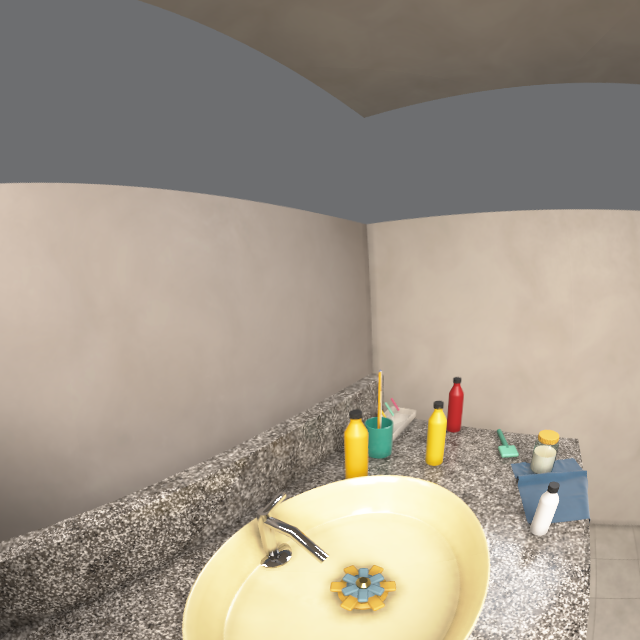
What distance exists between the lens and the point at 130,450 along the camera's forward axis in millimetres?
827

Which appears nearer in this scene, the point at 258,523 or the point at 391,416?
the point at 258,523

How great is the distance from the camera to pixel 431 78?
1.434m

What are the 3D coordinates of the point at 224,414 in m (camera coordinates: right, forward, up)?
(-0.359, 1.136, -0.355)

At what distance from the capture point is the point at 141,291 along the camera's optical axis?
868 mm

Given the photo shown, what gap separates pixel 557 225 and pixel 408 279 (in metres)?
0.923

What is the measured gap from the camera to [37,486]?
1.850 feet

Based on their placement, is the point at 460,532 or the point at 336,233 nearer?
the point at 460,532

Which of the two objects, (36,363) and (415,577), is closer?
(415,577)

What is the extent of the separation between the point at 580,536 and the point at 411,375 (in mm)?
1428

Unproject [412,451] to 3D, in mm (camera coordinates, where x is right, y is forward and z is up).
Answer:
(357, 1137, -508)

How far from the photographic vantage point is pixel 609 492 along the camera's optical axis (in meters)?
1.157

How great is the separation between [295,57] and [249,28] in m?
0.333

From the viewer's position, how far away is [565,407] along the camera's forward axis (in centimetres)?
135.2

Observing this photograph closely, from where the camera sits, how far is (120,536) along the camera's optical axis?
507 millimetres

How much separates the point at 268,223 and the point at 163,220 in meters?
0.480

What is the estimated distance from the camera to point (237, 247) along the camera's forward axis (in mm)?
1165

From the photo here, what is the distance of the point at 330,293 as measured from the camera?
5.453 feet

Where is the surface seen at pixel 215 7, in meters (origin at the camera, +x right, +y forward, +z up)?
(-0.427, 0.818, 1.276)

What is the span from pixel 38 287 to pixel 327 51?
1609mm

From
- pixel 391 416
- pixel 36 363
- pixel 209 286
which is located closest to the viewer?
pixel 36 363

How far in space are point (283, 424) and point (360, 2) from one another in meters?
1.694

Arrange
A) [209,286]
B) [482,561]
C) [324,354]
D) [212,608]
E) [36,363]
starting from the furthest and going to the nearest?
[324,354]
[209,286]
[36,363]
[482,561]
[212,608]
